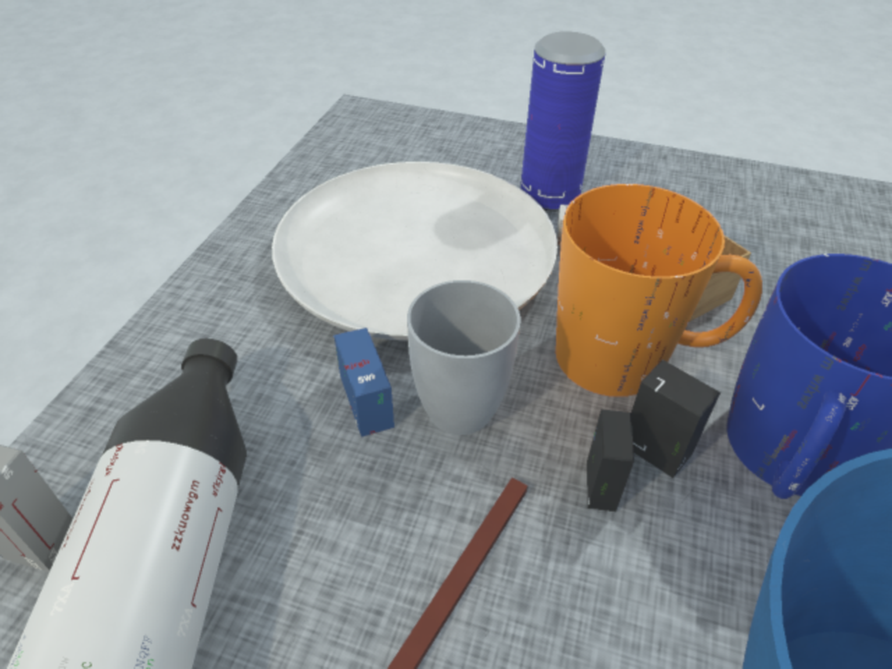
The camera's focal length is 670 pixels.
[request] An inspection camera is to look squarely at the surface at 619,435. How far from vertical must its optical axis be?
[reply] 0 degrees
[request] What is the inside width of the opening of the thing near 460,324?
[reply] 5.9 cm
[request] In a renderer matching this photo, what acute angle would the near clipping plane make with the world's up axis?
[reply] 45 degrees
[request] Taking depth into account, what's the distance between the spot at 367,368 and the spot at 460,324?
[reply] 6.4 cm
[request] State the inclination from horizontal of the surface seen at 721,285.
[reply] 90 degrees
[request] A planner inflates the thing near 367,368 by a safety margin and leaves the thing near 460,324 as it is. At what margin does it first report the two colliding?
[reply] 1.4 cm
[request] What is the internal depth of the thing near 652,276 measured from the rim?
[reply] 10.1 cm
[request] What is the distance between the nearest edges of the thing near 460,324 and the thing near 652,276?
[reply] 3.8 cm
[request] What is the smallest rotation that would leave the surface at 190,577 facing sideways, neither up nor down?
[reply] 25 degrees
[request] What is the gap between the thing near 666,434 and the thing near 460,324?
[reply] 7.0 cm
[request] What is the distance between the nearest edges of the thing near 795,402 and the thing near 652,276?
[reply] 1.4 cm
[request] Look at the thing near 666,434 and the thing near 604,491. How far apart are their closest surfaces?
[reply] 1.5 cm
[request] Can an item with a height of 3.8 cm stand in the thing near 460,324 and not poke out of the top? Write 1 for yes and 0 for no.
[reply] 1
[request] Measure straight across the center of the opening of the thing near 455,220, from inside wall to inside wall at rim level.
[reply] 21.3 cm
